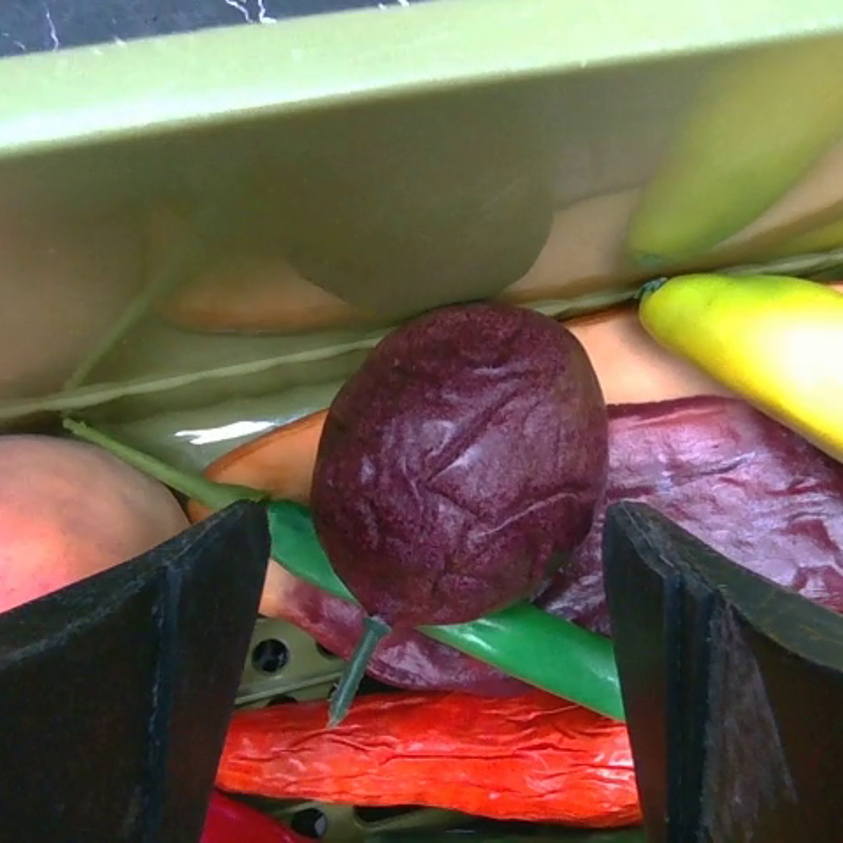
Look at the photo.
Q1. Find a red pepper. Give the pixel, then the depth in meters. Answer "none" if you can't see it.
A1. (432, 761), 0.182 metres

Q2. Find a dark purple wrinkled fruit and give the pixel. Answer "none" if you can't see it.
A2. (459, 448)

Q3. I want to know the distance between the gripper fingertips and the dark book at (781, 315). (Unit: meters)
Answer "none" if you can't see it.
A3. none

